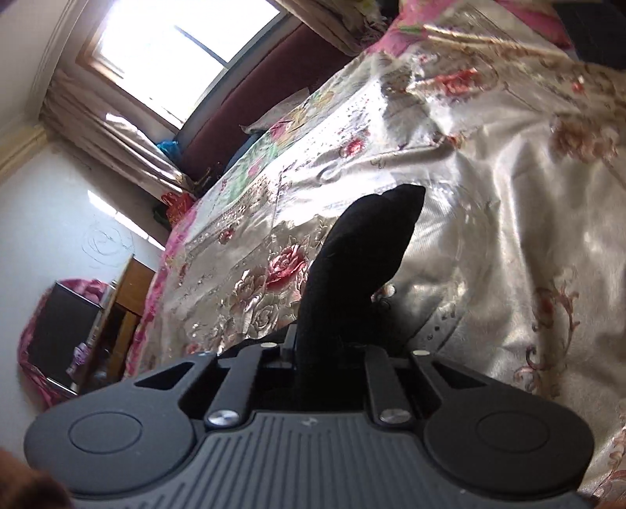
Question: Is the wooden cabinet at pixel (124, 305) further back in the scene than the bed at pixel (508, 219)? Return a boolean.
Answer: true

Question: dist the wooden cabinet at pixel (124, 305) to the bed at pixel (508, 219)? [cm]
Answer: 181.0

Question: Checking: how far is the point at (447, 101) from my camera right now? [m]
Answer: 0.412

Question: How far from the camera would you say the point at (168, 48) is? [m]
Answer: 1.744

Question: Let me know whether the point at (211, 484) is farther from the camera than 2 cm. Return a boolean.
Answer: true

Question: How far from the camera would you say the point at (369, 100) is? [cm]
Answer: 60.7

